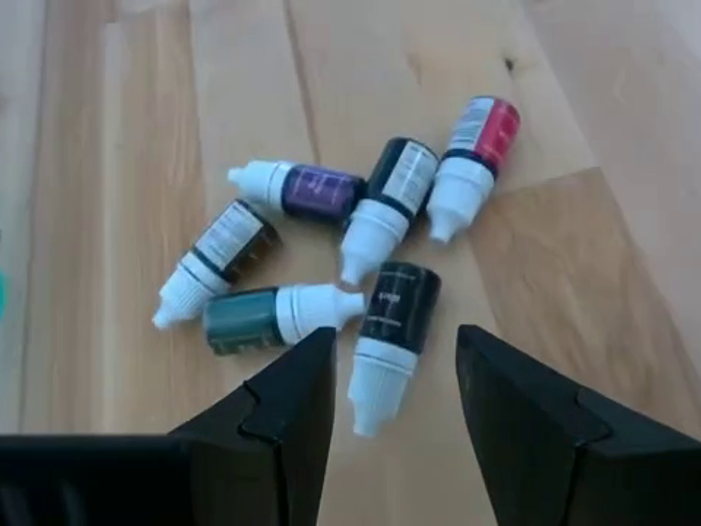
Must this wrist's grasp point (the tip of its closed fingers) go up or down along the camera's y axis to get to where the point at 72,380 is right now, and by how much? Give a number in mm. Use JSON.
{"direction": "down", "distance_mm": 21}

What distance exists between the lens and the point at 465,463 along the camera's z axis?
128 millimetres

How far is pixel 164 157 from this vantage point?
192 mm

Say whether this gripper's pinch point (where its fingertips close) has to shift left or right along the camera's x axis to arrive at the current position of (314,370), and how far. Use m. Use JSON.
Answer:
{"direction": "left", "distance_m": 0.018}

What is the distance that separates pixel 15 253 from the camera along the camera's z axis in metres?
0.191

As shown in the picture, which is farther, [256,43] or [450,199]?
[256,43]

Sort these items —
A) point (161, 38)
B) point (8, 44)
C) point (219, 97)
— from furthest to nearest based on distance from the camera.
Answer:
point (8, 44) → point (161, 38) → point (219, 97)

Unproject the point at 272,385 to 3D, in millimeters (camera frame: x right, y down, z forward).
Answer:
(-12, 19, 75)

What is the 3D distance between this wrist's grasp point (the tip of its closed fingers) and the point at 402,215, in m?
0.047

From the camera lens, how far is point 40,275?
0.605 ft

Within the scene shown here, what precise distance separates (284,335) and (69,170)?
5.22 inches

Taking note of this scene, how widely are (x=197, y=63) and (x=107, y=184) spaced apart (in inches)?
2.57

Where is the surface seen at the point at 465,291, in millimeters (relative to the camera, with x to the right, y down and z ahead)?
(35, 9, 145)

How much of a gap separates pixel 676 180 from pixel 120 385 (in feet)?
0.626

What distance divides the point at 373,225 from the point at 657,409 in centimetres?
9.2

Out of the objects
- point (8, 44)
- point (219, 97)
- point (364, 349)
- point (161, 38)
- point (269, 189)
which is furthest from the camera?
point (8, 44)

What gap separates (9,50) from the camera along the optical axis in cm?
24.0

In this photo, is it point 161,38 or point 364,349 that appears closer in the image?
point 364,349

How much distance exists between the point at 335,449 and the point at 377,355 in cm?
3.2

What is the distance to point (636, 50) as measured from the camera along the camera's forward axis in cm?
16.2

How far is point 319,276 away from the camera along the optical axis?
0.157m

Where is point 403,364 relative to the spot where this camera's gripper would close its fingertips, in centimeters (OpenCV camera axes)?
(0.3, 0.7, 1.9)

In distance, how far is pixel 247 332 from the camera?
13.8 cm

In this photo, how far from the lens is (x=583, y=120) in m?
0.157

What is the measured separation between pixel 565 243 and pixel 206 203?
12.6 centimetres

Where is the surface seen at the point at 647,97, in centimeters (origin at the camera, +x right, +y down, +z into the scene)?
(9.9, -5.5, 15.5)

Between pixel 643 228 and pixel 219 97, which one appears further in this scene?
pixel 219 97
